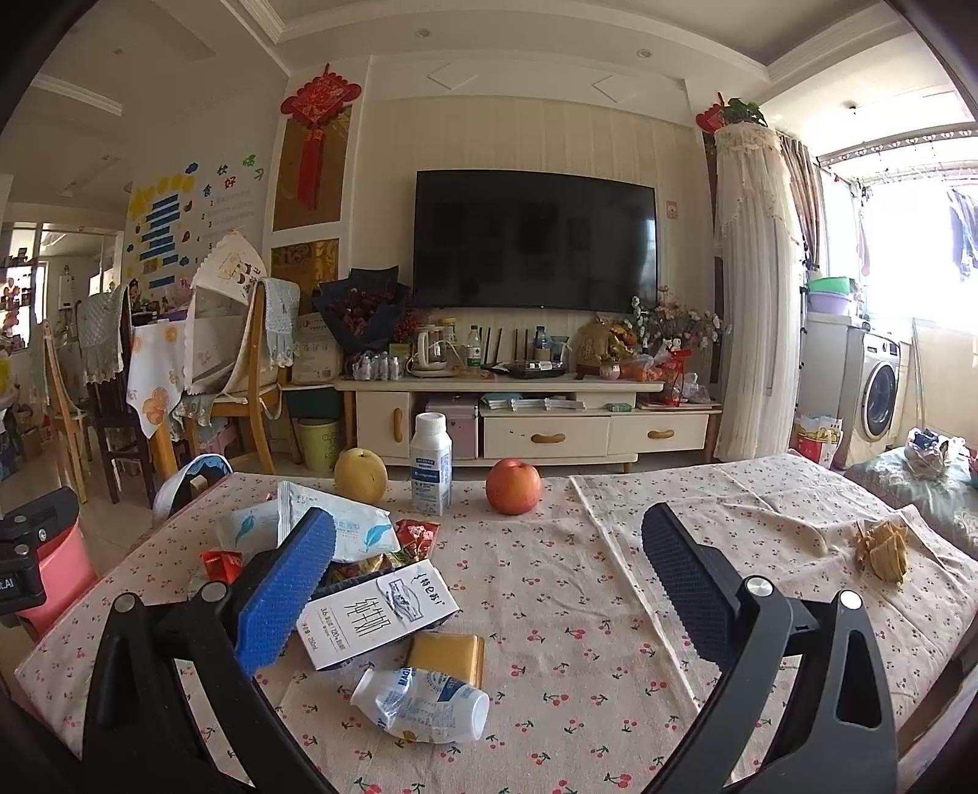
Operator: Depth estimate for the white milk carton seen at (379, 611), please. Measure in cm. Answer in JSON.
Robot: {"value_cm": 25}
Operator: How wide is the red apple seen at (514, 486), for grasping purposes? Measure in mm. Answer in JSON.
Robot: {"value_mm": 77}
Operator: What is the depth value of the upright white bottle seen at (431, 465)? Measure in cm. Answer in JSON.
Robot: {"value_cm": 48}
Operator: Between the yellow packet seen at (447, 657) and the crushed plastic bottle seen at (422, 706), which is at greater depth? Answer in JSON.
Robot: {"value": "yellow packet"}
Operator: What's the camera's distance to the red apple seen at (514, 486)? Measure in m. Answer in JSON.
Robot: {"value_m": 0.49}
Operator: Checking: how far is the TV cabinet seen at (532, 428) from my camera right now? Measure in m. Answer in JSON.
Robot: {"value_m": 1.59}
